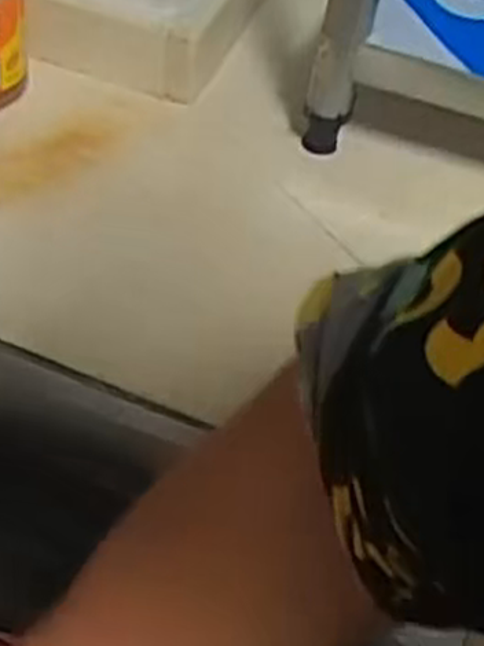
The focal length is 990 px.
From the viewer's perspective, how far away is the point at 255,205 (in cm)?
67.5

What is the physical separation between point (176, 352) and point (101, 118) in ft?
0.68

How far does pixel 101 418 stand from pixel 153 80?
0.991ft

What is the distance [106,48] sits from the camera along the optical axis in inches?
29.12

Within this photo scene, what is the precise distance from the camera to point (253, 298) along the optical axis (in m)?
0.64

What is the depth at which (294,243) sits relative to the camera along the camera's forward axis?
25.79 inches

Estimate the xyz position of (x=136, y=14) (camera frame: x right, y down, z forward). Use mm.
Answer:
(-77, -217, 727)

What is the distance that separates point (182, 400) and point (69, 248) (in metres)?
0.13

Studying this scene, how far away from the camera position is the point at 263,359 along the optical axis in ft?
2.03

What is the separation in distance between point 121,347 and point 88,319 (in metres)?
0.03

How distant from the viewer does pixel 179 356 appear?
0.61 metres

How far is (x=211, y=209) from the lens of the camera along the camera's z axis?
66.8cm

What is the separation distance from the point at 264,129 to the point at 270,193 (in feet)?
0.22

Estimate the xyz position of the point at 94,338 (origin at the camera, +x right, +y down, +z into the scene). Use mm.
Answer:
(-92, 10, 608)

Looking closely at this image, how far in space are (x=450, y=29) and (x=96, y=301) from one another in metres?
0.30

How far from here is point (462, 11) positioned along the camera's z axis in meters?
0.71

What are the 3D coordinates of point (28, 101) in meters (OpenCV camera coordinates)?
(-0.156, -0.160, 0.727)

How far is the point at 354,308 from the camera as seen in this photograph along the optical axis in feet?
0.99
